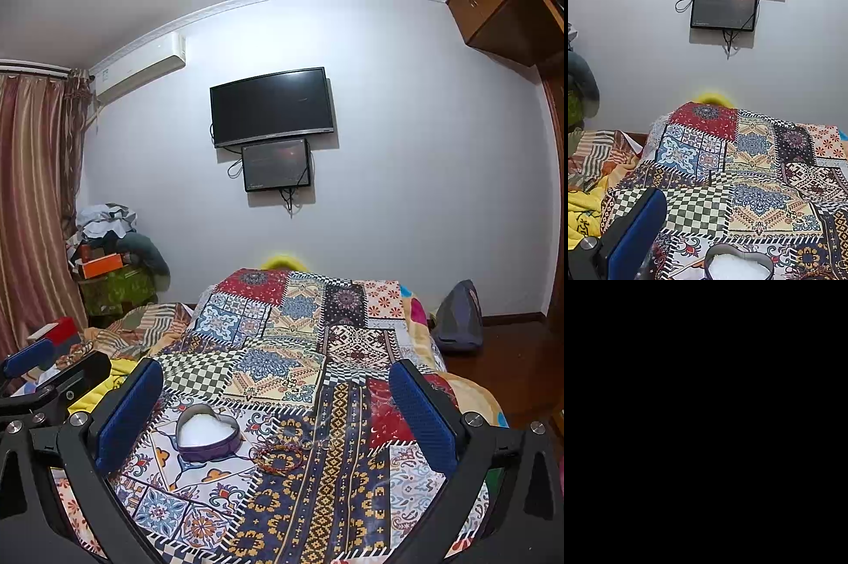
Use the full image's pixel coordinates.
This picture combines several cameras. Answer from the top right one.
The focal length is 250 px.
How far back from the surface at (601,164) is the surface at (738,44) along the optical axis? A rough figure will do. Reply in plain English.
Around 19 inches, I think.

In this picture, how far from the camera is the heart-shaped purple box at (738,276)? A rough figure will do. Reply in plain English.
Close to 13 inches.

i need the depth for the surface at (639,174)
A rough figure will do. Reply in plain English.
26 inches from the camera.

